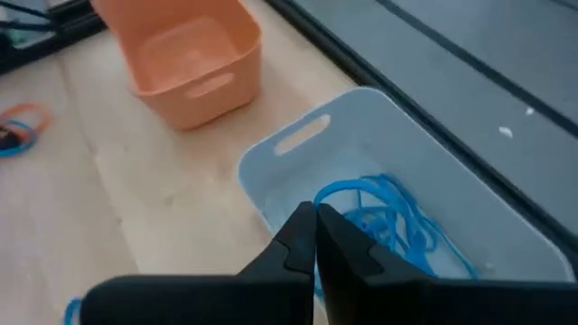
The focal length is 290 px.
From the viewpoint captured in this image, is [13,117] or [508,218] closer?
[508,218]

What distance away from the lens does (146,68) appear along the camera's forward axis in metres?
0.383

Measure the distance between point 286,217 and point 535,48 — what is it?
181.1 centimetres

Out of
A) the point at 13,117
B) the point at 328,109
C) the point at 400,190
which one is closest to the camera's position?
the point at 328,109

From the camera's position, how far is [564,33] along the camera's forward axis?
4.890 feet

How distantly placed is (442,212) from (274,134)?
15.8 cm

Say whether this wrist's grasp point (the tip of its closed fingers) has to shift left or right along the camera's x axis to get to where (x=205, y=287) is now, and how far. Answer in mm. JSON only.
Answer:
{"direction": "left", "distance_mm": 21}

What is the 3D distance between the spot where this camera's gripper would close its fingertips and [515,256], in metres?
0.176

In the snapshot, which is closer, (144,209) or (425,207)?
(425,207)

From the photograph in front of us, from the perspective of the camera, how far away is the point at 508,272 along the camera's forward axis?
0.207 metres

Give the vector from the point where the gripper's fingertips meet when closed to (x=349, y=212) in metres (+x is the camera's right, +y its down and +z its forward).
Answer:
(0.045, 0.027, 0.166)

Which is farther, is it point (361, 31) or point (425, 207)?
point (361, 31)

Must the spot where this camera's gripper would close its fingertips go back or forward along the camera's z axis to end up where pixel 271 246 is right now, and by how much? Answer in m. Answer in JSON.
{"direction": "back", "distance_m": 0.038}

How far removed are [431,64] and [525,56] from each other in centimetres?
46.0

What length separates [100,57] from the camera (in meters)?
0.412

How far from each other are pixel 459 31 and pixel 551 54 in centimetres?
43.4

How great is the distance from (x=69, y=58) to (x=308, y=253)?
19.78 inches

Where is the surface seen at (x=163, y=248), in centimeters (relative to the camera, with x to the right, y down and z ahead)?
(-12.0, 8.0, 27.6)

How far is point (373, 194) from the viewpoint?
0.915 feet

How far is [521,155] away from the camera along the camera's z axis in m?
1.168

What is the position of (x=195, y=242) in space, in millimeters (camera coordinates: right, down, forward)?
(-90, 74, 277)

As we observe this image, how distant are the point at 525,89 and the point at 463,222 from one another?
1490 millimetres

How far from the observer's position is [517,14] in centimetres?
157.9

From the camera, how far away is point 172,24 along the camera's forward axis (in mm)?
416

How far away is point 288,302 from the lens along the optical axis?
0.035 m

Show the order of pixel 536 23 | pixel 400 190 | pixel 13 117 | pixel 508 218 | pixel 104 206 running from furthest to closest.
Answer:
pixel 536 23
pixel 13 117
pixel 104 206
pixel 400 190
pixel 508 218

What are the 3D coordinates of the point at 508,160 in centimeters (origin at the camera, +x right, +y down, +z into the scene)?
(87.1, -1.5, 116.1)
